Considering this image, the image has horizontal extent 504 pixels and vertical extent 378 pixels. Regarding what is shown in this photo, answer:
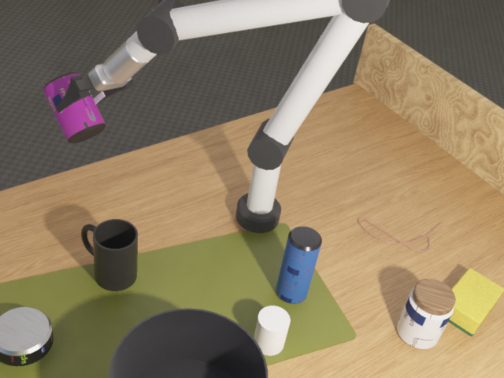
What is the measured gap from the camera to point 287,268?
104.4cm

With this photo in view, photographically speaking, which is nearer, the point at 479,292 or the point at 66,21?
the point at 479,292

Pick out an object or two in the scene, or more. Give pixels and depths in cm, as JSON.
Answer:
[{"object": "sponge", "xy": [473, 301], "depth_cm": 109.7}, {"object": "jar", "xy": [426, 313], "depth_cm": 100.6}]

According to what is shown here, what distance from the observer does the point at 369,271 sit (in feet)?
3.846

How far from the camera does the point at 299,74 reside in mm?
1008

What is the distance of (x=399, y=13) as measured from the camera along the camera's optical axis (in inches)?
146.99

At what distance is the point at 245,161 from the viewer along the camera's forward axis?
53.51 inches

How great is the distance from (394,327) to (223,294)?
285 millimetres

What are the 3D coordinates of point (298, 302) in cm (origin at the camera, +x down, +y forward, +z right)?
(18.6, 108.7, 7.7)

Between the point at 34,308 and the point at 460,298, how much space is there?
675 millimetres

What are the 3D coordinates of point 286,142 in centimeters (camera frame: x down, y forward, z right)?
(-7.7, 108.7, 5.6)

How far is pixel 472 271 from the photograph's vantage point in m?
1.150

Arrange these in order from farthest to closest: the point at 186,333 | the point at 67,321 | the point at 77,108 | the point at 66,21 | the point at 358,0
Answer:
the point at 66,21
the point at 77,108
the point at 67,321
the point at 186,333
the point at 358,0

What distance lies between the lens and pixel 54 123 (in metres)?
2.587

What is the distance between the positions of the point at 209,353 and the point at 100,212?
0.370m

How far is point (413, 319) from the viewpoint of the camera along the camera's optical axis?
1024 millimetres

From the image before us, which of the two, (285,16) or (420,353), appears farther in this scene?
(420,353)

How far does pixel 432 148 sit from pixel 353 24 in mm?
634
